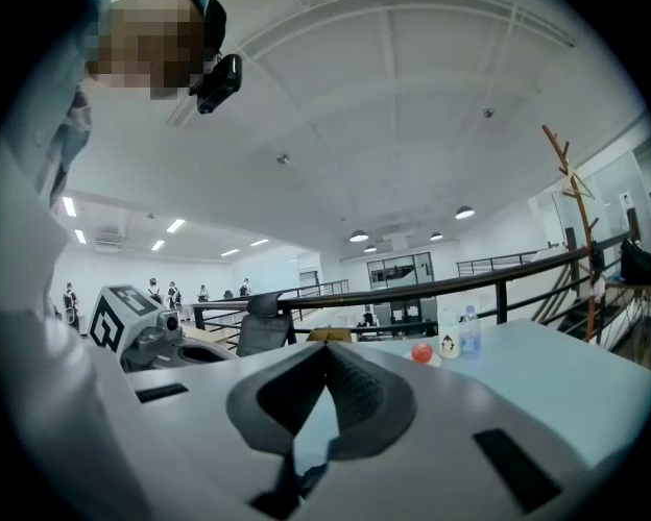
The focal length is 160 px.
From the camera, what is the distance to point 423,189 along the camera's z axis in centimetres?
405.3

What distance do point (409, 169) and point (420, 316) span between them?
657.9 centimetres

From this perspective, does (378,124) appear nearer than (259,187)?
Yes

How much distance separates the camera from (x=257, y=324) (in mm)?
977

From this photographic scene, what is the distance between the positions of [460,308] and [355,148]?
3.29m

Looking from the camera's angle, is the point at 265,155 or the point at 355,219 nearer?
the point at 265,155

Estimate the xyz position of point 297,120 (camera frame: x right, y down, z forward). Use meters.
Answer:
(-0.439, -2.189, 1.961)

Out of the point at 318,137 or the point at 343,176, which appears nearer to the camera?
the point at 318,137

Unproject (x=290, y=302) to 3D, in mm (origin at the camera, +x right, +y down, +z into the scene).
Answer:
(-236, 284, 1023)

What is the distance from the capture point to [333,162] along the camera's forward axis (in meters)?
3.02

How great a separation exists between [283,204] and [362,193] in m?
2.25

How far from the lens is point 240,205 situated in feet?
8.29

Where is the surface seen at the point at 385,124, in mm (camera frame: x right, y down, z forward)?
(1038, -2396, 2148)

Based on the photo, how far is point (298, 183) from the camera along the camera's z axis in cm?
348.9

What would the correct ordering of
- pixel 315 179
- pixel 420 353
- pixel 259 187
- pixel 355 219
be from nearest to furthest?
pixel 420 353 < pixel 259 187 < pixel 315 179 < pixel 355 219

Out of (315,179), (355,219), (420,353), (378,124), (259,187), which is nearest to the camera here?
(420,353)

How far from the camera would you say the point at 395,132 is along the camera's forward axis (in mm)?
2320

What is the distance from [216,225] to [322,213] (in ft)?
10.94

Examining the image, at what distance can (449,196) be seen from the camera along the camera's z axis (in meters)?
4.22

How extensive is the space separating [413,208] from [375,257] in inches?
94.75

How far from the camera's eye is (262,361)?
0.07 m

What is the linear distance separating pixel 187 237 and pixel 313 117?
5.06m

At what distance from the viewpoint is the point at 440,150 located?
8.521 feet
